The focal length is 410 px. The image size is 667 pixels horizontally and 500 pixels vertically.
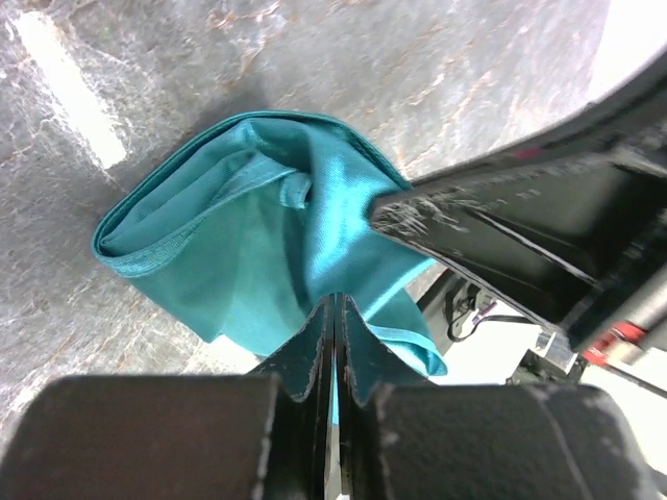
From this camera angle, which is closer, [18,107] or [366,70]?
[18,107]

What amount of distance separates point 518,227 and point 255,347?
0.124 m

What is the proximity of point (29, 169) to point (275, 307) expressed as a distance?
0.102 metres

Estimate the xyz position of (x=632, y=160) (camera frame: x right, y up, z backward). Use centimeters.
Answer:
(8.3, 2.6, -11.4)

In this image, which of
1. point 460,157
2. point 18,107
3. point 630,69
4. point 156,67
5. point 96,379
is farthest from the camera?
point 630,69

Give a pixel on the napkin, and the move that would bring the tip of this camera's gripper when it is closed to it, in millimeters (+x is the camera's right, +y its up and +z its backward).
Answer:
[228,230], offset (-42, 27, -12)

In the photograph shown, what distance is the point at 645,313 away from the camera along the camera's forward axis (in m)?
0.121

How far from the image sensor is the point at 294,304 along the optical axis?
184mm

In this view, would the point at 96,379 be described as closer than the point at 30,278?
Yes

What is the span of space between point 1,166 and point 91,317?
5.7cm

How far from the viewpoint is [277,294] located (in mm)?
180

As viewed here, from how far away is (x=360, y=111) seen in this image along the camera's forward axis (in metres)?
0.207

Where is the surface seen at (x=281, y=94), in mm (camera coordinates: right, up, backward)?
(-24, 65, -167)

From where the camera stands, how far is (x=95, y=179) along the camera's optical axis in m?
0.126

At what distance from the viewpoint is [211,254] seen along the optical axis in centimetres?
15.9

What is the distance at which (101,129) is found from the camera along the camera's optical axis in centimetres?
12.3

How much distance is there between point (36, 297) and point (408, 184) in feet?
0.429

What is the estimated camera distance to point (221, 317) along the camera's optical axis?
0.559ft
